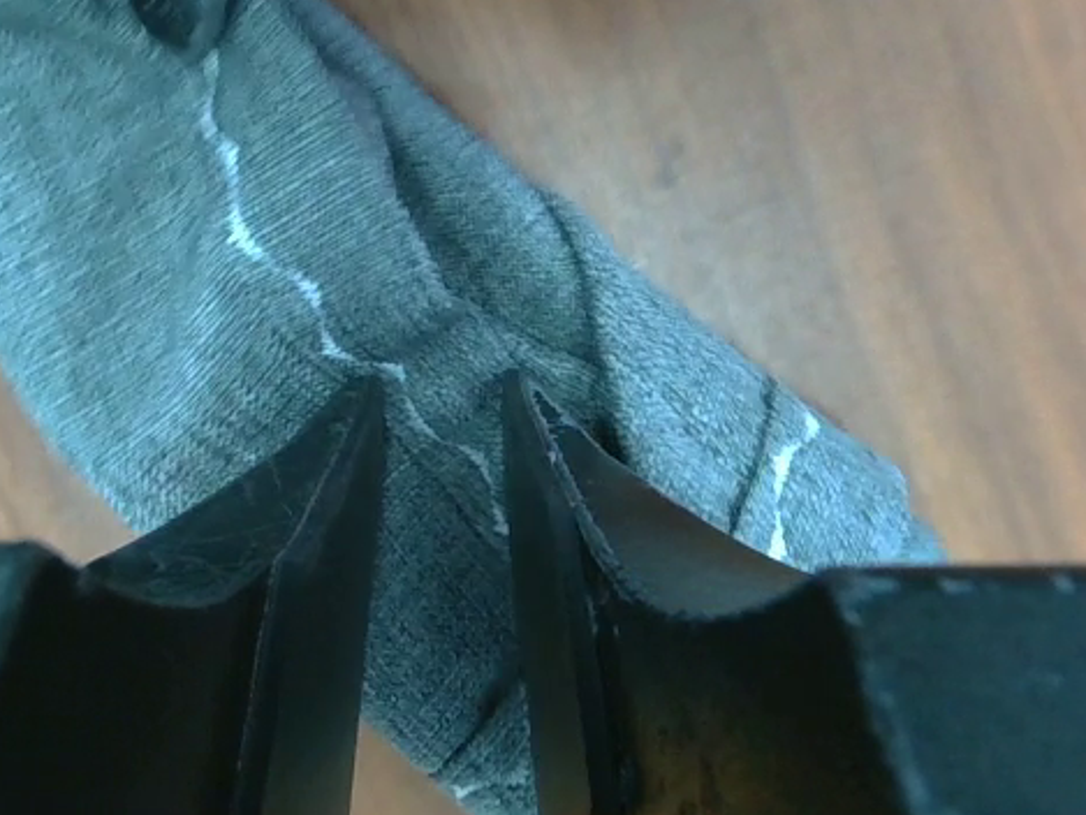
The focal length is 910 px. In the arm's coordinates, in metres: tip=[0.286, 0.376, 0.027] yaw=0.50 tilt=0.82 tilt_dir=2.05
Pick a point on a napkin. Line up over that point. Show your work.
Napkin: at (38, 228)
Spot straight below the gripper: (438, 395)
Error right in the picture ≈ -0.058 m
Error up in the picture ≈ 0.027 m
Picture right, in the arm's axes = (cos(yaw), sin(yaw)) = (cos(0.50), sin(0.50)) = (0.878, 0.479)
Picture up, in the arm's axes = (-sin(yaw), cos(yaw)) = (-0.479, 0.878)
Move = error right × picture right + error up × picture up = -0.058 × (0.878, 0.479) + 0.027 × (-0.479, 0.878) = (-0.064, -0.004) m
Target = tip + move = (0.286, 0.376) + (-0.064, -0.004) = (0.222, 0.372) m
Length of the move = √((-0.064)² + (-0.004)²) = 0.064 m
Lined up before moving (within 0.02 m)? 0.064 ≥ 0.02, so no
